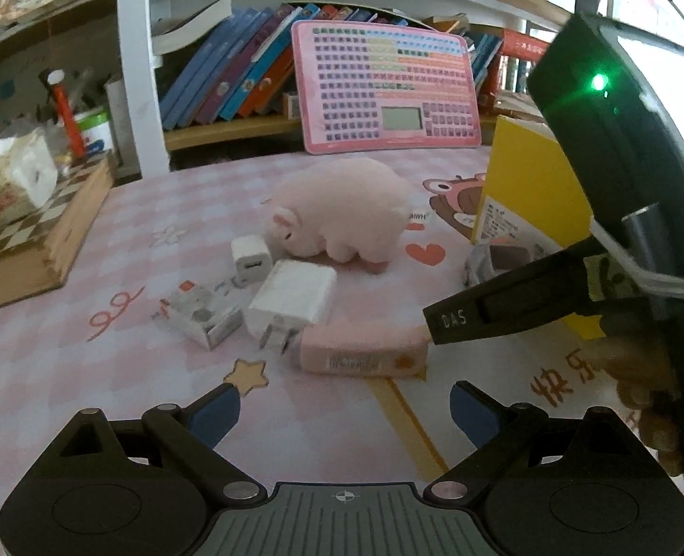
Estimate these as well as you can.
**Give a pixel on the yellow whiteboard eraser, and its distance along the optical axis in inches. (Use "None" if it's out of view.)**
None

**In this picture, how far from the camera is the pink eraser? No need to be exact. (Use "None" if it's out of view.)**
~7 inches

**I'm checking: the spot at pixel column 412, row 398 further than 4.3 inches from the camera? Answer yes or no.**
yes

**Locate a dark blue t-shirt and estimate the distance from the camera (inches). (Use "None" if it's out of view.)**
None

